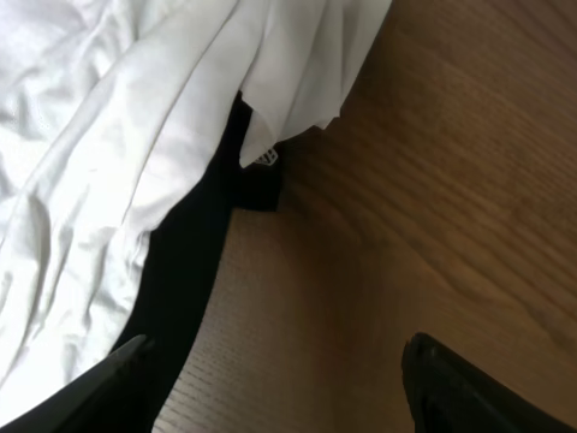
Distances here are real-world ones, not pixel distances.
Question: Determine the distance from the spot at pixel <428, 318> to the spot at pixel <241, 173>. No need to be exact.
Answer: about 16 centimeters

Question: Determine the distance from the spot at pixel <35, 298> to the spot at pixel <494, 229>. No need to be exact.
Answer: about 29 centimeters

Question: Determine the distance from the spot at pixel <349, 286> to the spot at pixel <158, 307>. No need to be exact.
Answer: about 12 centimeters

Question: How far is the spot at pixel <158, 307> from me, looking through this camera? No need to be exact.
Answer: about 23 centimeters

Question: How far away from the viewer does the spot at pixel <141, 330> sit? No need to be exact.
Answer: about 23 centimeters

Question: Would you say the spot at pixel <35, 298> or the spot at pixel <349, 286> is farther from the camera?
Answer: the spot at pixel <349, 286>

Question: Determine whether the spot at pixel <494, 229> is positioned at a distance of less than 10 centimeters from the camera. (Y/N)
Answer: N

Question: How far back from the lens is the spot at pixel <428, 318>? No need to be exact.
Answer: about 27 centimeters

